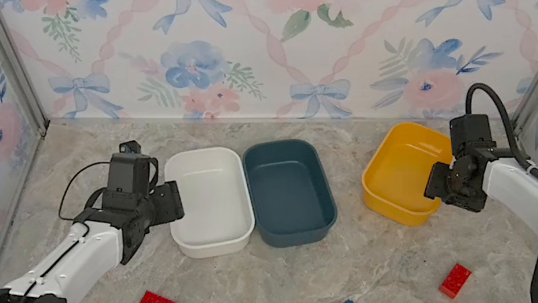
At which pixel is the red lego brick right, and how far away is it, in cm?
(454, 283), 94.3 cm
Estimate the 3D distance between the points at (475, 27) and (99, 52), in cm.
81.5
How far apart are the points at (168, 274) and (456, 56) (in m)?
0.789
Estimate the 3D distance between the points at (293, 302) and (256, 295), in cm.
6.9
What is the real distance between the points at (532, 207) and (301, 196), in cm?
51.5
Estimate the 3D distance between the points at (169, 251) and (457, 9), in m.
0.770
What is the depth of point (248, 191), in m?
1.019
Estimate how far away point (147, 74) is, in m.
1.159
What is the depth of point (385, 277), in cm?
97.4
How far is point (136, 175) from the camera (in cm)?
73.3
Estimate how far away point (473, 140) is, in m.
0.812
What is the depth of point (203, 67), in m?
1.152
